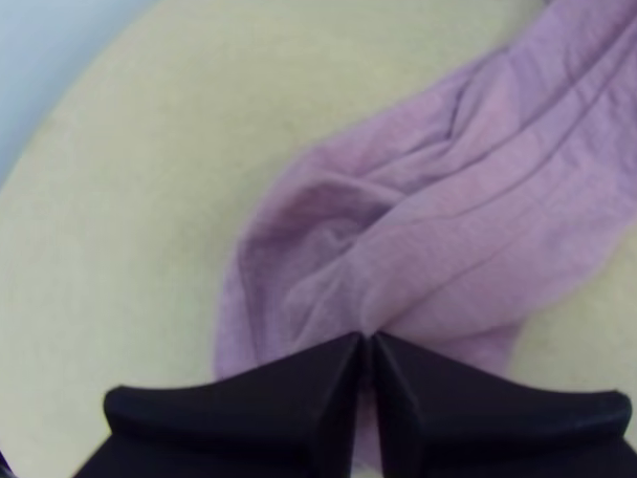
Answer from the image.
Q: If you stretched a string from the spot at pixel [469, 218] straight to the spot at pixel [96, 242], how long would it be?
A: around 0.225 m
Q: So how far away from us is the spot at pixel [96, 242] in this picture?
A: around 0.207 m
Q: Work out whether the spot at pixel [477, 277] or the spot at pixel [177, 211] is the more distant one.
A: the spot at pixel [177, 211]
